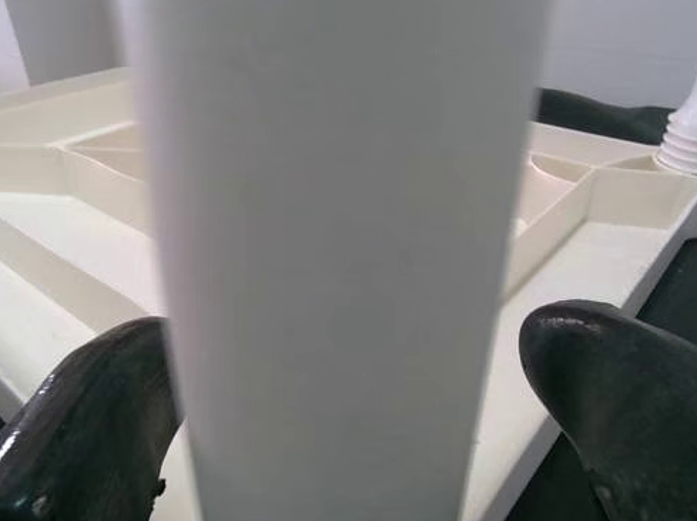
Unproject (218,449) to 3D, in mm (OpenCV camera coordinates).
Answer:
(-16, 23, 69)

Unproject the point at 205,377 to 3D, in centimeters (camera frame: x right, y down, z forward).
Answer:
(-1.7, 1.4, 6.6)

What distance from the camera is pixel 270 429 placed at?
0.206 feet

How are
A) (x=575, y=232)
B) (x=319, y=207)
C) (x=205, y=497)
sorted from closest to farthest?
(x=319, y=207) → (x=205, y=497) → (x=575, y=232)

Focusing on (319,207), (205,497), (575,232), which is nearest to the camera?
(319,207)

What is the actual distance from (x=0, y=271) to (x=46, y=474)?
21.2 centimetres

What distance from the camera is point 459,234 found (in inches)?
2.47

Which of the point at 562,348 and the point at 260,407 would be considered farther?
the point at 562,348

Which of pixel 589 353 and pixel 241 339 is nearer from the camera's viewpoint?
pixel 241 339

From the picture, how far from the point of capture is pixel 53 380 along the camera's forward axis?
69 mm

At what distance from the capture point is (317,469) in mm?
65

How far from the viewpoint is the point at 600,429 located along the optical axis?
0.256 feet

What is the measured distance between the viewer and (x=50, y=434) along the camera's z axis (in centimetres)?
6.0

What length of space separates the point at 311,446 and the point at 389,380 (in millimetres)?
11

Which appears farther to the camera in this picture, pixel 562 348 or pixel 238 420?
pixel 562 348

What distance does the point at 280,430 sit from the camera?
6.3cm

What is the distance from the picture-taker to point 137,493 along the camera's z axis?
6.8cm

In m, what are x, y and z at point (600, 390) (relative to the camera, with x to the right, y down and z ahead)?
(0.034, 0.018, 0.080)

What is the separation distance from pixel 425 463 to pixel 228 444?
0.085 feet

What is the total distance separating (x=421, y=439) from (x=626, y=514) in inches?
1.07

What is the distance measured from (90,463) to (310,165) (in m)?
0.040

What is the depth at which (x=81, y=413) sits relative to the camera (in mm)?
63
